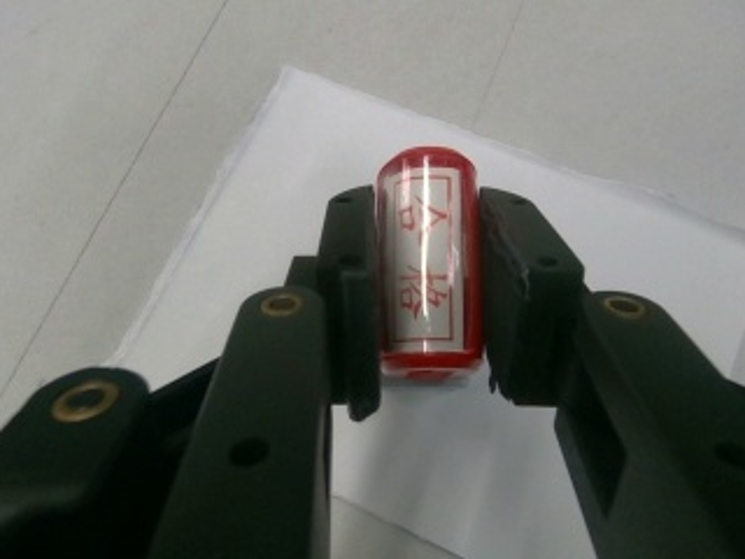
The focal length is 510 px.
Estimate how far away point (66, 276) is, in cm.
14.5
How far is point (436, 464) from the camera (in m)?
0.130
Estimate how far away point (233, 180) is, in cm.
14.9
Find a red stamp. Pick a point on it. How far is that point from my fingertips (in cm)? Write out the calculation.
Where the fingertips would meet: at (413, 257), depth ≈ 10.8 cm
Red stamp: at (429, 264), depth ≈ 10.2 cm
Forward = object depth − fingertip depth = 10.2 − 10.8 = -0.6 cm
Right of the fingertips ≈ 0.3 cm
Down from the fingertips ≈ 0.2 cm
Total distance = √(forward² + right² + down²) = √((-0.6)² + 0.3² + 0.2²) = 0.7 cm
